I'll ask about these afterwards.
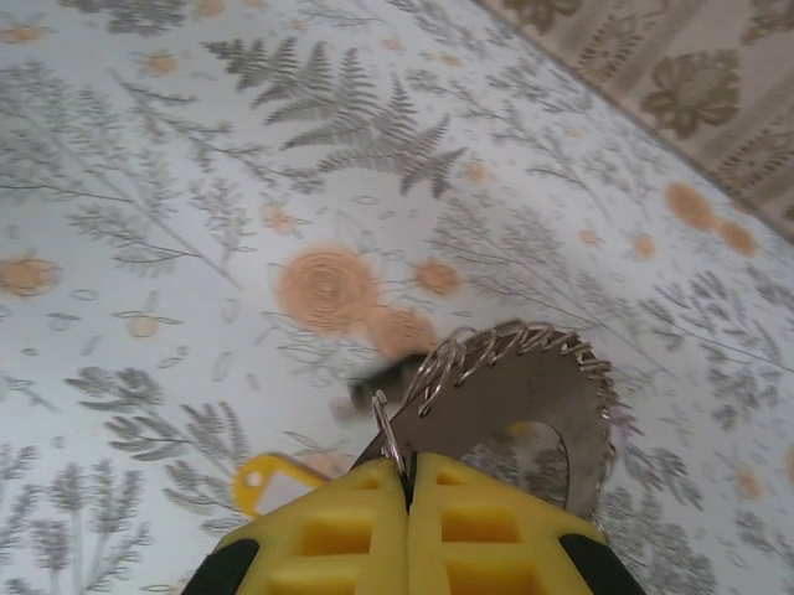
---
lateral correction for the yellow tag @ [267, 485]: Left: 2 in
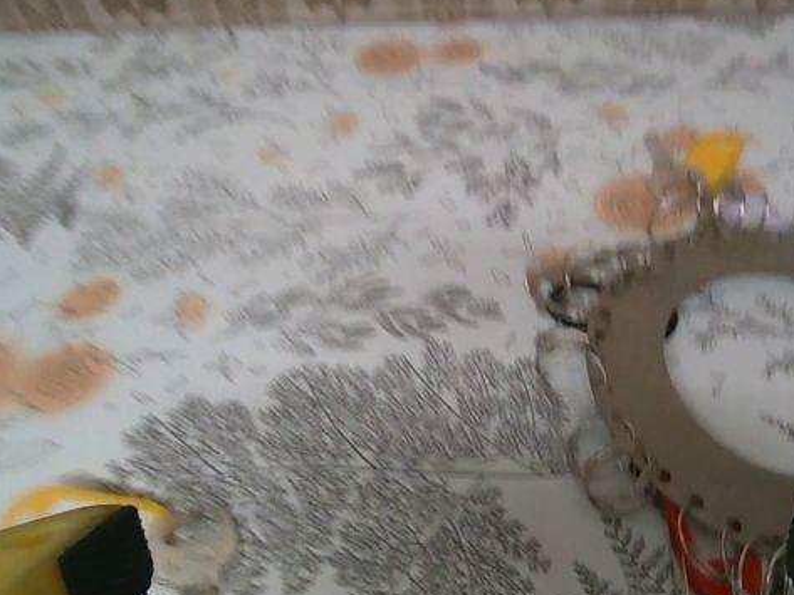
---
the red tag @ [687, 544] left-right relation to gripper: Right
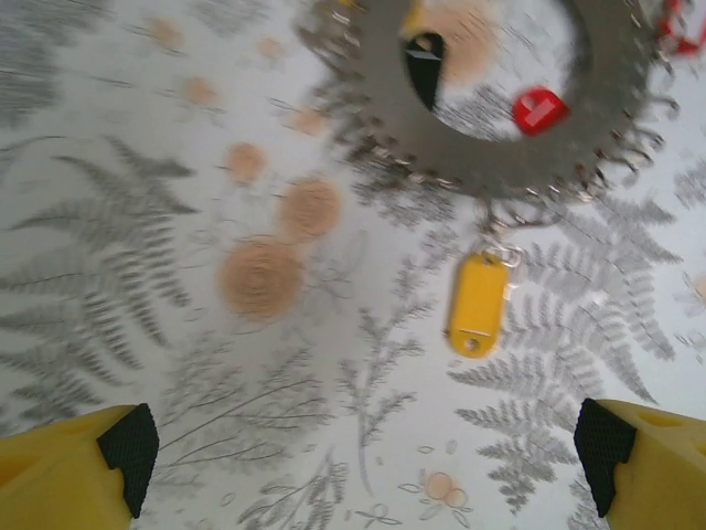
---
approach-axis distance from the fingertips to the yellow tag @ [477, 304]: 4 in
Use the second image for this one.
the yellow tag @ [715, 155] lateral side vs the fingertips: Right
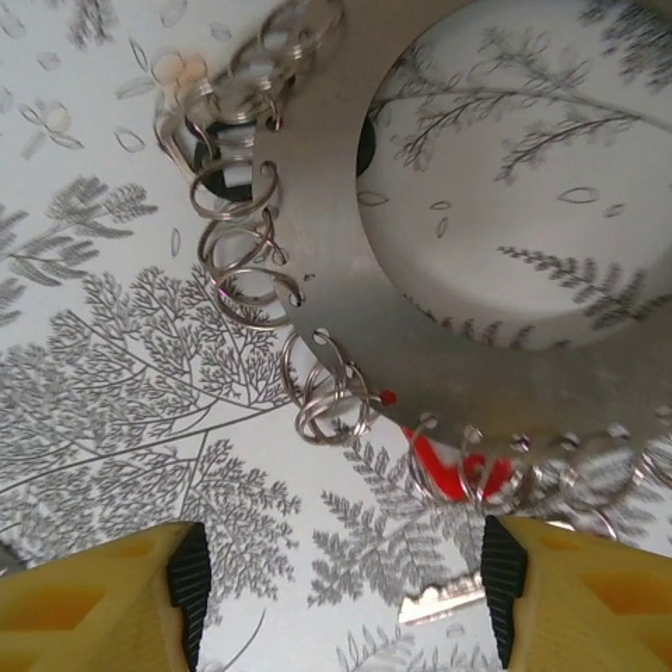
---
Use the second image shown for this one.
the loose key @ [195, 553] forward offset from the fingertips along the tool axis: 3 in
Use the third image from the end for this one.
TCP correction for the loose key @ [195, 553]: Left: 3 in and down: 3 in
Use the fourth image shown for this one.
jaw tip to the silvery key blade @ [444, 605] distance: 3 in
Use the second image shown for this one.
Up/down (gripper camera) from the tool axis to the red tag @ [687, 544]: Down
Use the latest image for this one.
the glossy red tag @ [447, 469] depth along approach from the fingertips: 2 in
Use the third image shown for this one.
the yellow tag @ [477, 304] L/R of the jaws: Right
